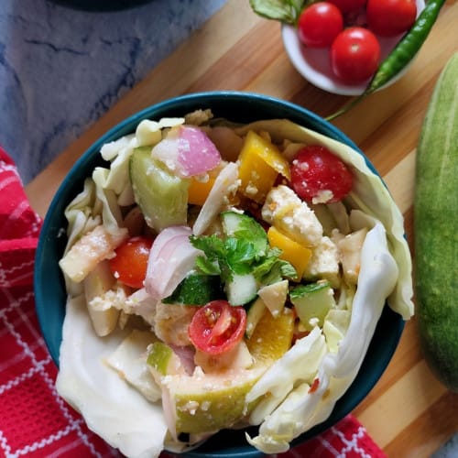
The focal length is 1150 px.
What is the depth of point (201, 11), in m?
0.501
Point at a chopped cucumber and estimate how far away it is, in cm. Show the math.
Pixel: (158, 190)
Edges: (136, 148), (176, 224)
Span in pixels = sqrt((176 - 136)^2 + (224 - 148)^2) = 86 px
Actual span: about 3.3 cm
Depth = focal length * actual span / span in pixels = 1150 * 3.3 / 86 = 44.1 cm
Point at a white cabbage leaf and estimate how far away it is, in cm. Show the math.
Pixel: (332, 363)
Edges: (266, 452), (392, 256)
Span in pixels = sqrt((392 - 266)^2 + (452 - 256)^2) = 233 px
Actual span: about 8.8 cm
Depth = focal length * actual span / span in pixels = 1150 * 8.8 / 233 = 43.4 cm
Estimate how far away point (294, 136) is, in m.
0.456
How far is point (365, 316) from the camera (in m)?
0.434
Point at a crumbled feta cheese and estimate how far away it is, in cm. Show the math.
Pixel: (292, 216)
Edges: (268, 193), (319, 241)
Span in pixels = sqrt((319 - 268)^2 + (241 - 193)^2) = 70 px
Actual span: about 2.6 cm
Depth = focal length * actual span / span in pixels = 1150 * 2.6 / 70 = 42.7 cm
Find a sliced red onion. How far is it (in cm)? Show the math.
Pixel: (169, 261)
Edges: (154, 298), (184, 226)
Span in pixels = sqrt((184 - 154)^2 + (298 - 226)^2) = 78 px
Actual span: about 3.0 cm
Depth = focal length * actual span / span in pixels = 1150 * 3.0 / 78 = 44.2 cm
